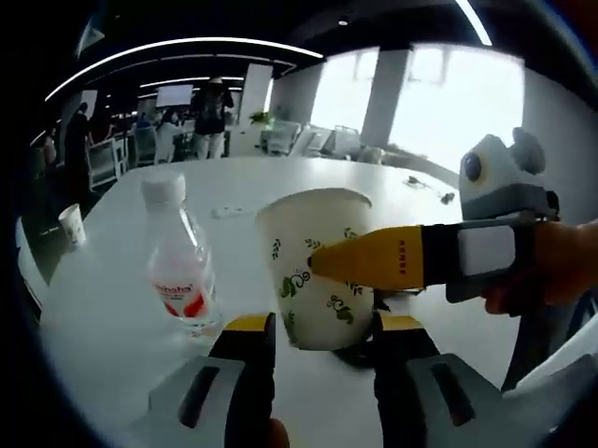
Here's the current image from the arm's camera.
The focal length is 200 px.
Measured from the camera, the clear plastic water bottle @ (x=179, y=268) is 111 mm away.
